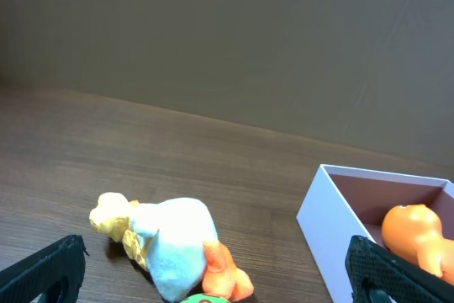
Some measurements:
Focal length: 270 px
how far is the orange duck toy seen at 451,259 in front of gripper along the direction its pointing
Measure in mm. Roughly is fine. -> 135mm.
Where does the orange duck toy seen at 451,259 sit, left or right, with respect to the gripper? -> Right.
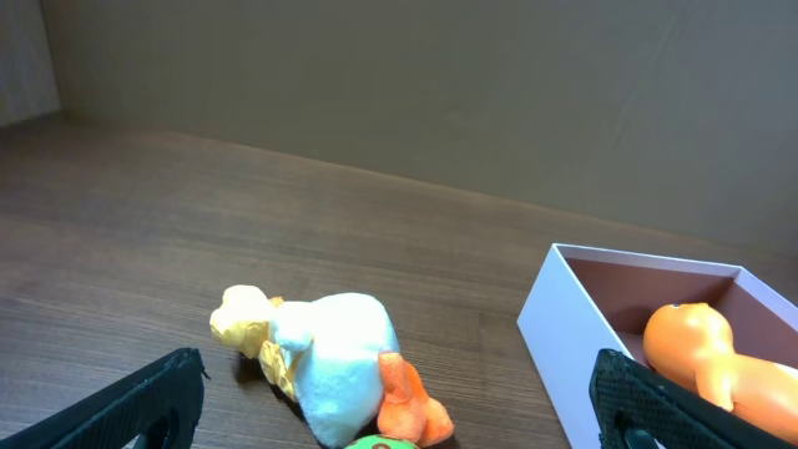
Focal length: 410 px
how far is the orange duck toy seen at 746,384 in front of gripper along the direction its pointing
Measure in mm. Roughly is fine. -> 135mm.
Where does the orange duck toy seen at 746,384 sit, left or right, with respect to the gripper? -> Right.
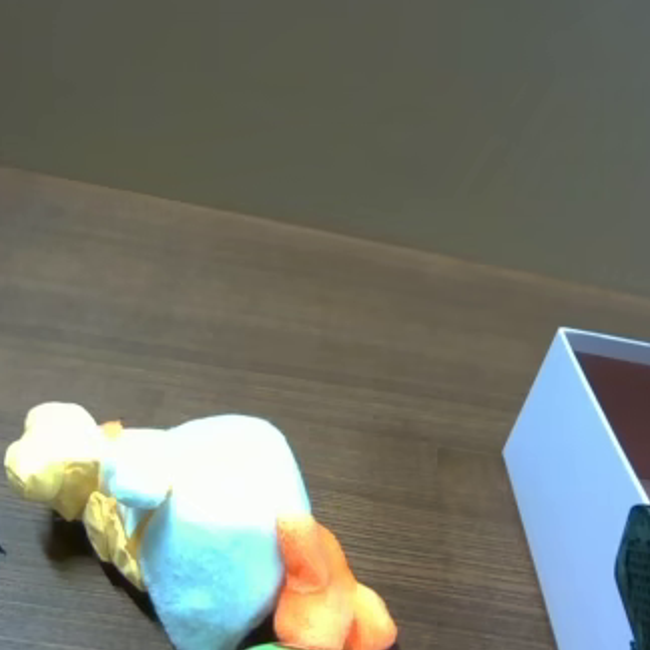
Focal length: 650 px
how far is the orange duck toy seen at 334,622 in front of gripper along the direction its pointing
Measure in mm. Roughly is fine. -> 94mm.
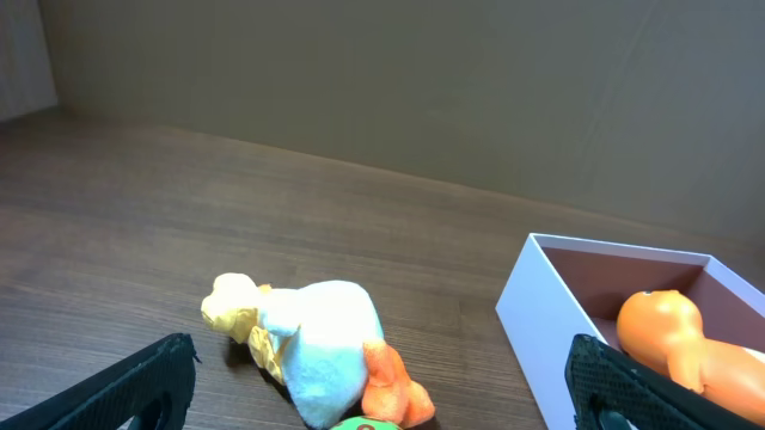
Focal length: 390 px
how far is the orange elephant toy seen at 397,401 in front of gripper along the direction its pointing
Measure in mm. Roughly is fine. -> 95mm.
